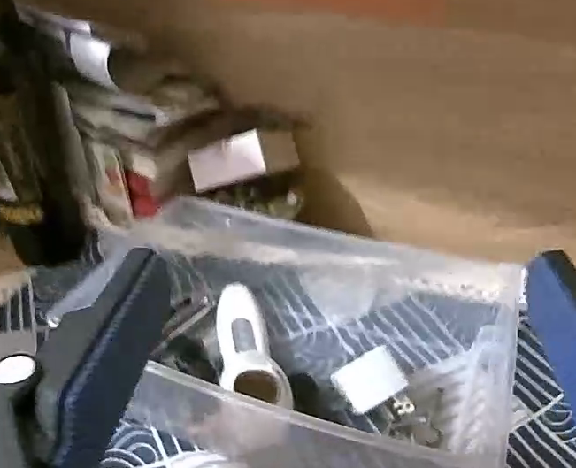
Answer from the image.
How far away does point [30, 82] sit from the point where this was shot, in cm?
38.6 cm
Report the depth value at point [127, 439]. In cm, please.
31.6 cm
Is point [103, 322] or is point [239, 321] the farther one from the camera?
Point [239, 321]
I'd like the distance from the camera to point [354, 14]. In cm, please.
41.0 cm
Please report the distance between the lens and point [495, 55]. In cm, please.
37.7 cm
